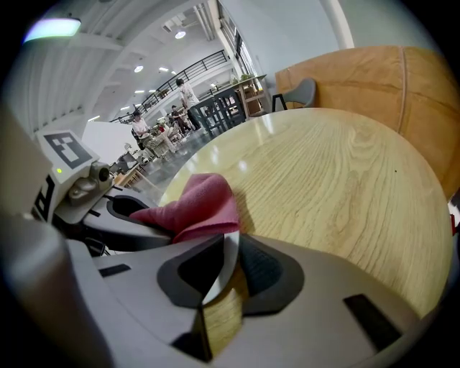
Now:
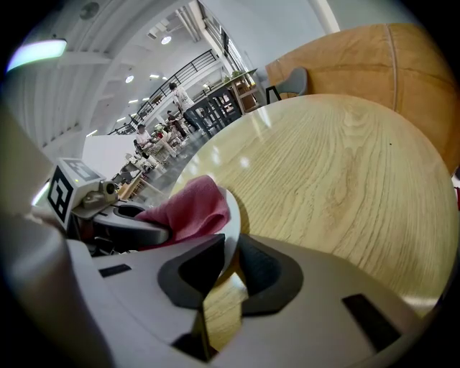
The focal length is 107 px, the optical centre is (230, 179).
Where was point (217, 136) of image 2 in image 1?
[219, 138]
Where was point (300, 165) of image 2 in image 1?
[303, 184]
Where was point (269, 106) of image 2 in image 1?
[275, 114]
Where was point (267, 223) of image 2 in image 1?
hidden
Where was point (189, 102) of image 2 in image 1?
[194, 100]
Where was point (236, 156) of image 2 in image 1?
[237, 163]
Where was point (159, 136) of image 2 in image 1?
[161, 130]
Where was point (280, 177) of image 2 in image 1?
[281, 194]
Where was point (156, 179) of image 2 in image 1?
[152, 173]
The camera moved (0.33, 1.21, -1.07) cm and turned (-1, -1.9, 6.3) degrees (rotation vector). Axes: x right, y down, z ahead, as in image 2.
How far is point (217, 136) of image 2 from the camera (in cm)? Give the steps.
In image 1: (219, 138)
Lens distortion: small
Without the rotation = (219, 138) rotated by (1, 1.9, -6.3) degrees = (218, 137)
Parallax in x = 218 - 217 = 1 px, too small to triangulate
Depth: about 38.2 cm
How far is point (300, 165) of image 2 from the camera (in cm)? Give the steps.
In image 1: (303, 184)
Lens distortion: too large to triangulate
Depth: about 12.8 cm
